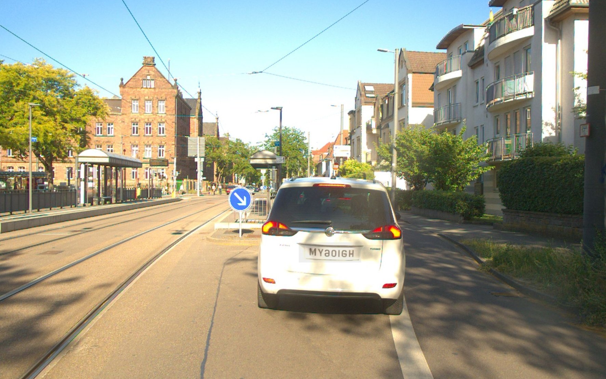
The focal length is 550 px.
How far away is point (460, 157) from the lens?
2838 cm

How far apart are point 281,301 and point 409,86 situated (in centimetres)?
4559

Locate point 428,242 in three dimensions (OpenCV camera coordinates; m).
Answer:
(3.61, 1.46, 15.84)

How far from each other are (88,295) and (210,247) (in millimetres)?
6651

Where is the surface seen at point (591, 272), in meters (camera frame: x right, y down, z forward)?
(4.03, 1.11, 7.69)

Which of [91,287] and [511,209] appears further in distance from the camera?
[511,209]

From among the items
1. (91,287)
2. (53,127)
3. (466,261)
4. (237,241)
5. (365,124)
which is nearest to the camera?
(91,287)

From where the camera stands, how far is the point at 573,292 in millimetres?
7669

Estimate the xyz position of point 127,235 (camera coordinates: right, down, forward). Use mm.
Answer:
(-5391, 1340, 16971)

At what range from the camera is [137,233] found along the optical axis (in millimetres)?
17495

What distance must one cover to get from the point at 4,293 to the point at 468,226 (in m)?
17.3

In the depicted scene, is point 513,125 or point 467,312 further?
point 513,125

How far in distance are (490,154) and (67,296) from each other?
24612 mm

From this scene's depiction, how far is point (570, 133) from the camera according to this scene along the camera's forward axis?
23.8 meters

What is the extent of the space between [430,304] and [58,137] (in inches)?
2010

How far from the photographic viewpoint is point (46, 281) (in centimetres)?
889

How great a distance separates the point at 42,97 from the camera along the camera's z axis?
171ft

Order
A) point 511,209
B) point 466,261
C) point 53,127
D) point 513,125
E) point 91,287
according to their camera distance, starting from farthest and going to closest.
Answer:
1. point 53,127
2. point 513,125
3. point 511,209
4. point 466,261
5. point 91,287

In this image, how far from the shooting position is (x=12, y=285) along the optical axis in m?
8.65

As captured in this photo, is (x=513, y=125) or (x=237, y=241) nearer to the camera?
(x=237, y=241)

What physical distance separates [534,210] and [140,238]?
1197 centimetres

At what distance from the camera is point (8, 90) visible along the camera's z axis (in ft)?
176

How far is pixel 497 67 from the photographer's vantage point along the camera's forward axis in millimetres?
30174
